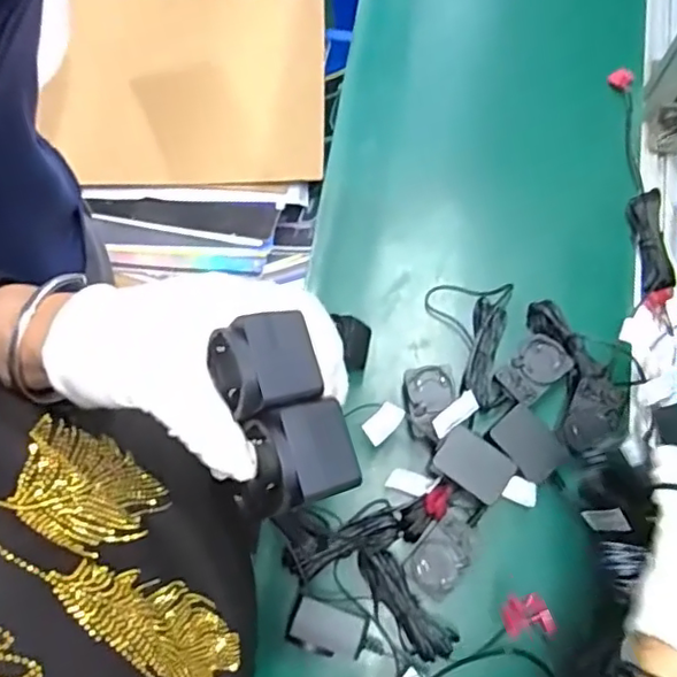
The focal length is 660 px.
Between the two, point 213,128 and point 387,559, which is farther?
point 213,128

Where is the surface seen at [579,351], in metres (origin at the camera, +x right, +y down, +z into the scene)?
(0.200, 0.011, 0.544)

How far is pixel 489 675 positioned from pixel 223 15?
0.884 metres

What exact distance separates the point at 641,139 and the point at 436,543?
42.7 cm

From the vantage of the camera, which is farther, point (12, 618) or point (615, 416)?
point (615, 416)

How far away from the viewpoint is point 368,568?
0.529 m

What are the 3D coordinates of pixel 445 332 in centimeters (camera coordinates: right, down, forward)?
(9.6, -0.5, 59.1)

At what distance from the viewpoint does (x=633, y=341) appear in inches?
20.92

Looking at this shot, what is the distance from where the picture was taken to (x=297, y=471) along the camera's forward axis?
26.2cm

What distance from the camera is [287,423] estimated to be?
0.877ft

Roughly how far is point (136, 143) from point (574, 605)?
2.554ft

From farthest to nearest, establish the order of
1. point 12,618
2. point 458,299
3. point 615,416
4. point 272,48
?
1. point 272,48
2. point 458,299
3. point 615,416
4. point 12,618

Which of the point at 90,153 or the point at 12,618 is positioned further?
the point at 90,153

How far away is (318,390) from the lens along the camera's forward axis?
0.278 m

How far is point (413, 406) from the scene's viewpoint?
1.774 feet

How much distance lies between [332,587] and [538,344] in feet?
0.860

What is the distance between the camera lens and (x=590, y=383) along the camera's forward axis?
52.8cm

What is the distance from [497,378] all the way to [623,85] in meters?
0.327

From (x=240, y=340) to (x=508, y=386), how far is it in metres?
0.333

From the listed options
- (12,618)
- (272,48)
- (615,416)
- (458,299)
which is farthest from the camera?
(272,48)

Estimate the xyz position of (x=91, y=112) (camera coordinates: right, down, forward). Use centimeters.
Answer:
(-34.0, -31.1, 92.2)

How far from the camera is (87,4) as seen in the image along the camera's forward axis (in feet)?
3.170

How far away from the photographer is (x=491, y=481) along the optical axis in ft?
1.647
